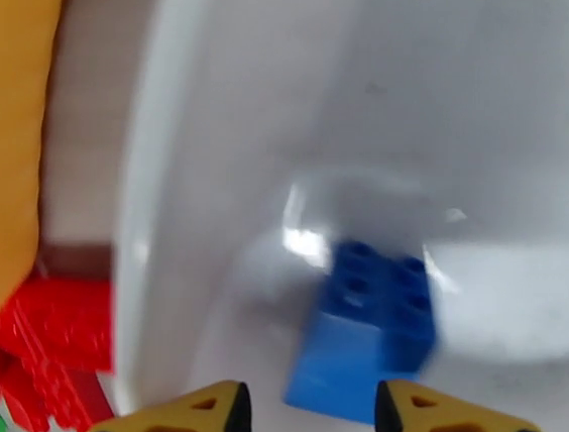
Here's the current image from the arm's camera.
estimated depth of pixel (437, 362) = 5.3 in
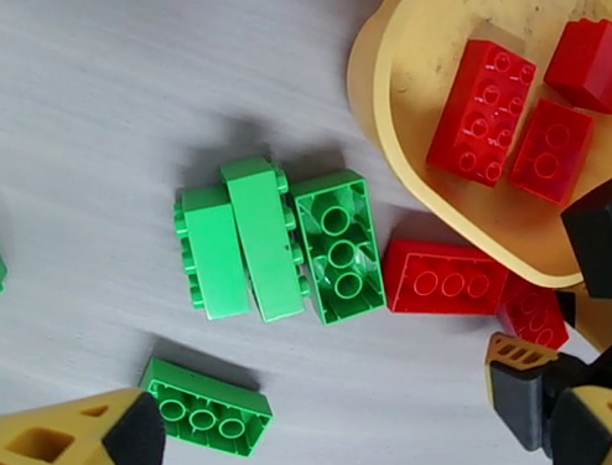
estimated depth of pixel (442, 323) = 11.3 in
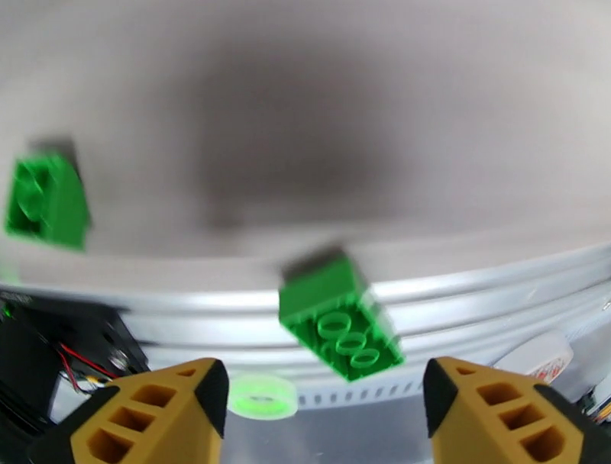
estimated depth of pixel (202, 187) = 4.1 in
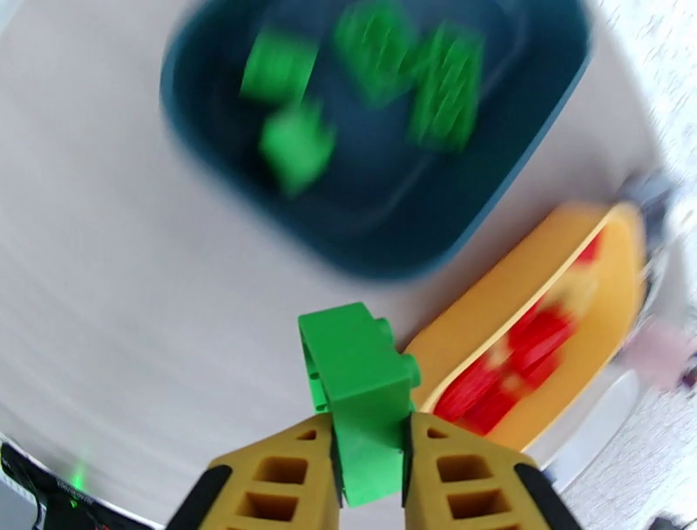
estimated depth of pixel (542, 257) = 9.4 in
